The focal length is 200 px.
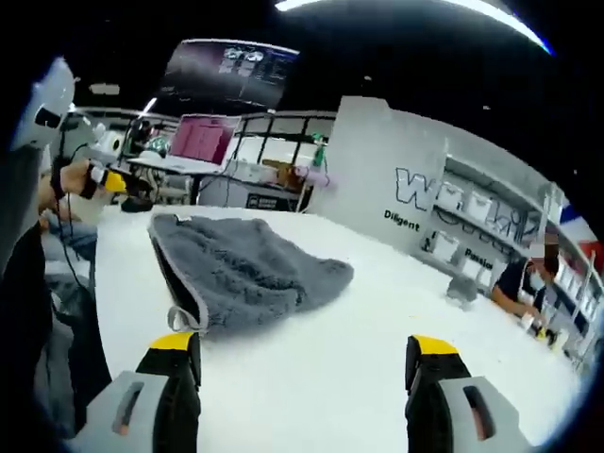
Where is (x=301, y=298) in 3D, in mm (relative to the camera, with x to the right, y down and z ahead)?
(-3, 73, 251)

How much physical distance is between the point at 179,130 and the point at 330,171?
235.7 centimetres

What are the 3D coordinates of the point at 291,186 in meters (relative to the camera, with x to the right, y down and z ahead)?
(-0.178, -0.783, 2.695)

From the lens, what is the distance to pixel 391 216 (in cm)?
249.5

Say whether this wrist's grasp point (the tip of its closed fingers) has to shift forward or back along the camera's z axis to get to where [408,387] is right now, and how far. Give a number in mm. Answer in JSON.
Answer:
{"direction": "back", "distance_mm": 58}

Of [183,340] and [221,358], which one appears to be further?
[221,358]

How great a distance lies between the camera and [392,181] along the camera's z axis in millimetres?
2434

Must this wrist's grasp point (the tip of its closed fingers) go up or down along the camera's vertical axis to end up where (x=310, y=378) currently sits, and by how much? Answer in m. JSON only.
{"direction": "down", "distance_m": 0.077}

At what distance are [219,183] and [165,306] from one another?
2.44 metres

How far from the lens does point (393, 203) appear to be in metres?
2.47

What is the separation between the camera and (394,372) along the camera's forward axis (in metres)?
0.18

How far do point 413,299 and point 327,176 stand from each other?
8.654ft

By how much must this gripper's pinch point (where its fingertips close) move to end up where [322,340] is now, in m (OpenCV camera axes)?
(0.011, 0.064, 0.096)

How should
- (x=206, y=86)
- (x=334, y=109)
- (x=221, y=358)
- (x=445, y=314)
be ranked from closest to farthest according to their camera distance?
(x=221, y=358), (x=445, y=314), (x=206, y=86), (x=334, y=109)

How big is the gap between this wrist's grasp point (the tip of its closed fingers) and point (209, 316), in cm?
9.9

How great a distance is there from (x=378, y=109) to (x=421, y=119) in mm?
651

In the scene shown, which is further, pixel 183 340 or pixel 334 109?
pixel 334 109

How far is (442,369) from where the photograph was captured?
5.8 cm

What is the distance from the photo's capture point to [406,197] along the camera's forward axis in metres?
2.36

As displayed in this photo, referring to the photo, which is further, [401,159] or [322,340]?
[401,159]

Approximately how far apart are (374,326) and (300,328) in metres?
0.12

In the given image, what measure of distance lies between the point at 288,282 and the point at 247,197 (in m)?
2.05

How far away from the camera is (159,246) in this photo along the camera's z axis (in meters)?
0.31

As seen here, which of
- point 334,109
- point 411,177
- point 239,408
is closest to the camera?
point 239,408

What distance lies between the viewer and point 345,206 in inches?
109.06

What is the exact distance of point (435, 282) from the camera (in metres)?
0.58

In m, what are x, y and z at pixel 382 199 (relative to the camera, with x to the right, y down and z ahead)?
(1.074, -0.588, 2.533)
